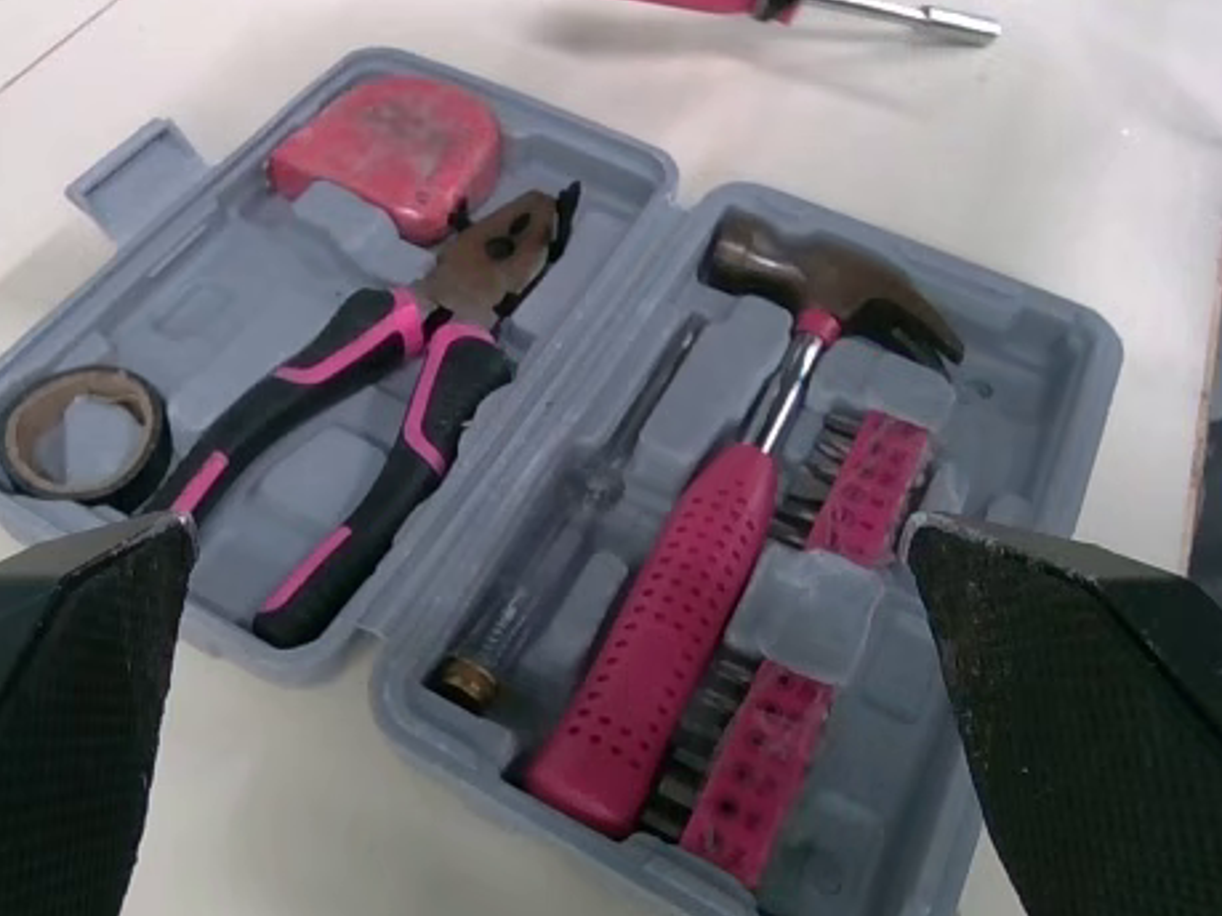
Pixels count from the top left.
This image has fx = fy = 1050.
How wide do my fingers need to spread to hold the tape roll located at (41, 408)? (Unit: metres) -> approximately 0.04 m
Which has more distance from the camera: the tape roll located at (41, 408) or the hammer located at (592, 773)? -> the tape roll
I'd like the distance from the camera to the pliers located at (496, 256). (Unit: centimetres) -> approximately 29 cm
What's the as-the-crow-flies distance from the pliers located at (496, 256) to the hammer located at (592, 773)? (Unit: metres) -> approximately 0.15 m
